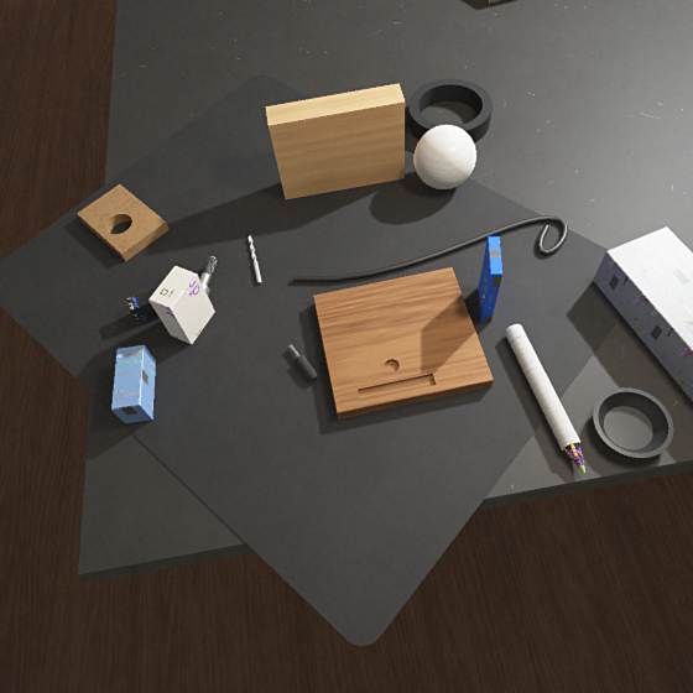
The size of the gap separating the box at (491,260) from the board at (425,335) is 1 cm.
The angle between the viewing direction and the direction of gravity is 31°.
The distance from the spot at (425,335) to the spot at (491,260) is 9 cm.
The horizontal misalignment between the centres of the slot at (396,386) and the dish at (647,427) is 20 cm.
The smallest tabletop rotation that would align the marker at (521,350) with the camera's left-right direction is 75°.
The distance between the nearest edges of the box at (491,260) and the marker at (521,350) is 2 cm.
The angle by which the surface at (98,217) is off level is 0°.
